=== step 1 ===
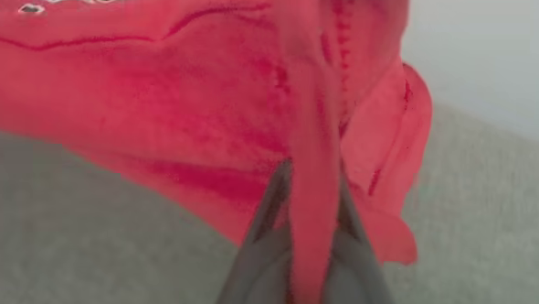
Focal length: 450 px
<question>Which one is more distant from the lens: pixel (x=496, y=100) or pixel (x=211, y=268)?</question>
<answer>Pixel (x=496, y=100).</answer>
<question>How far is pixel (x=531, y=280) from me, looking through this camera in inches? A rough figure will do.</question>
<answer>9 in.</answer>
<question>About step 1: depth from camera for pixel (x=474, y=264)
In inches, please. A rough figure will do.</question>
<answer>9 in.</answer>
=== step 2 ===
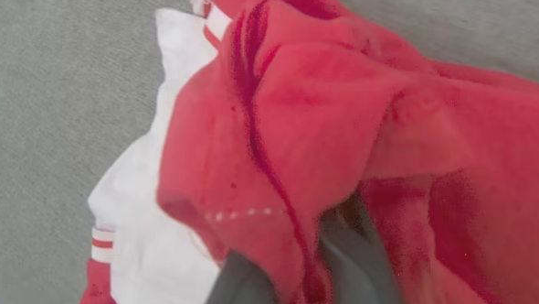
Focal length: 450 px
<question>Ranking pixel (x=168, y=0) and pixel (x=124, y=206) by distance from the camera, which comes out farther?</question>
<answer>Pixel (x=168, y=0).</answer>
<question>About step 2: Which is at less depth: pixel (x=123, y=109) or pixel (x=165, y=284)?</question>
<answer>Pixel (x=165, y=284).</answer>
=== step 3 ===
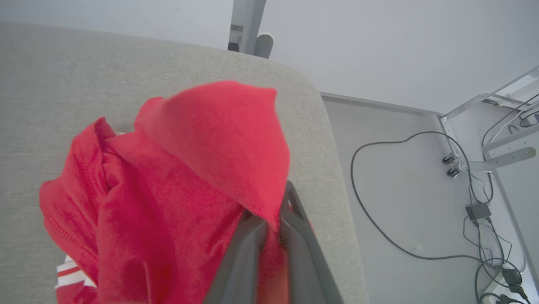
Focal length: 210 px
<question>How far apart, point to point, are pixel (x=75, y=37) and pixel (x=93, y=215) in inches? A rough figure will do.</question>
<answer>11 in.</answer>
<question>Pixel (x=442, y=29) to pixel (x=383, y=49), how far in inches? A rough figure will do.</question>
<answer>7 in.</answer>
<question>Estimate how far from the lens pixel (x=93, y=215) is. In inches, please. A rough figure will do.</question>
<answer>5 in.</answer>
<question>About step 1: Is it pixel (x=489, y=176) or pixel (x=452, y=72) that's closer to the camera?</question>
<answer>Pixel (x=489, y=176).</answer>
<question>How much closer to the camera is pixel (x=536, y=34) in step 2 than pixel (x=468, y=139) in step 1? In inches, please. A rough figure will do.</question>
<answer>5 in.</answer>
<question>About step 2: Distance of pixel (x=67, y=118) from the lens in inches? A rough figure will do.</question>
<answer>10 in.</answer>
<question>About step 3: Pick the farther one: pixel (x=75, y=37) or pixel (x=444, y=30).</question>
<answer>Pixel (x=444, y=30).</answer>
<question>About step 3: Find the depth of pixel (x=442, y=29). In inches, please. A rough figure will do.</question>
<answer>25 in.</answer>
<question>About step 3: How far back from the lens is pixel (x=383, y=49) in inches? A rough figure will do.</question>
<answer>27 in.</answer>
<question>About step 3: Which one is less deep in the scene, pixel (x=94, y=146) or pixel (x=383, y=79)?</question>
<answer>Pixel (x=94, y=146).</answer>
